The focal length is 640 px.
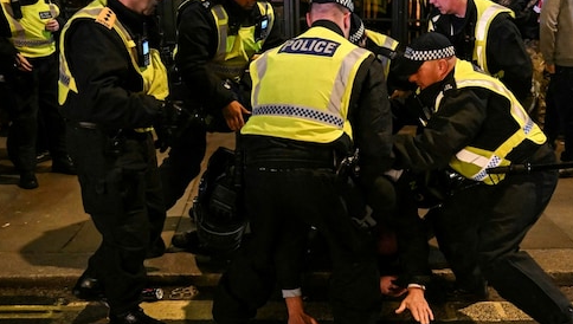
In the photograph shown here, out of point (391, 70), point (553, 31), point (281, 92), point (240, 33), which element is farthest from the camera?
point (553, 31)

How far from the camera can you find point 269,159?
307 cm

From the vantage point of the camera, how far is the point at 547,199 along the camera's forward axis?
3358 mm

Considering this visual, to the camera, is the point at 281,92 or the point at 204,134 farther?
the point at 204,134

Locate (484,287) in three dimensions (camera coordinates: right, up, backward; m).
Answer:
(1.18, -0.75, -3.81)

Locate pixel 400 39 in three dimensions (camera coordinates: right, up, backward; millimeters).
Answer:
(1397, 1498, -7817)

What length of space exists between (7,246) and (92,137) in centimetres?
186

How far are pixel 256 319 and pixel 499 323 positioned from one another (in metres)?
1.44

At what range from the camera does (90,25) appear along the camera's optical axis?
126 inches

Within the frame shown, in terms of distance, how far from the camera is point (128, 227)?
350cm

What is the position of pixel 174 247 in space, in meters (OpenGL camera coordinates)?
(-0.80, -0.62, -4.65)

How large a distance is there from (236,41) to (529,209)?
7.28 feet

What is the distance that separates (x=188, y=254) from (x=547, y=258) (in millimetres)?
2478

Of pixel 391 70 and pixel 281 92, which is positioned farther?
pixel 391 70

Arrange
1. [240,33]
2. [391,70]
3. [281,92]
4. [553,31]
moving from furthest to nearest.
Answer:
[553,31] → [240,33] → [391,70] → [281,92]

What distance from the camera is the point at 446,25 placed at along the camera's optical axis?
4.61 metres

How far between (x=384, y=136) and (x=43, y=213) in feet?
11.2

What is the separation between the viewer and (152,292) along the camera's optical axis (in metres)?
4.16

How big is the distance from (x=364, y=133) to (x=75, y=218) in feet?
10.00

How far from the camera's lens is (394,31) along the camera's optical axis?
780cm

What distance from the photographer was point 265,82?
3091 millimetres

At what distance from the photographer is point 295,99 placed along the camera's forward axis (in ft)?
9.79

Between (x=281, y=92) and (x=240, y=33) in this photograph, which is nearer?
(x=281, y=92)
